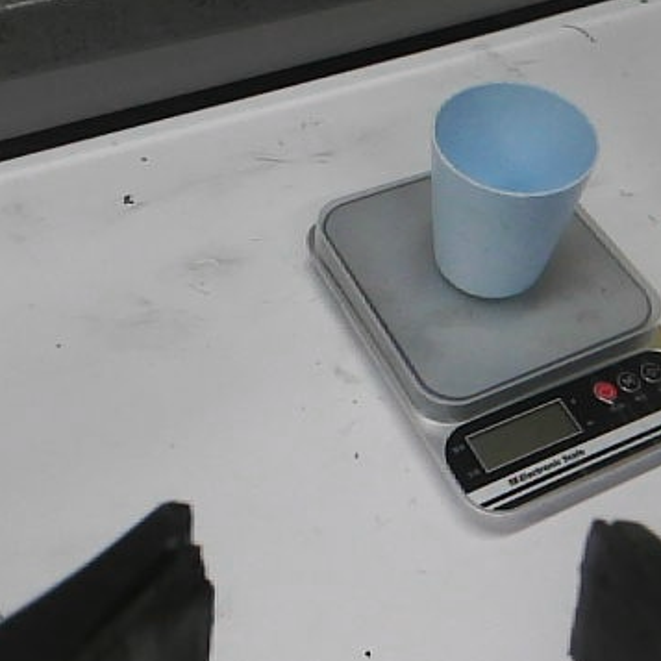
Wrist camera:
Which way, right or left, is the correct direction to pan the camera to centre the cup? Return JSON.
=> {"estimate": "right"}
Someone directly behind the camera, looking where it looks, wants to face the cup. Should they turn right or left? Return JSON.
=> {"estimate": "right"}
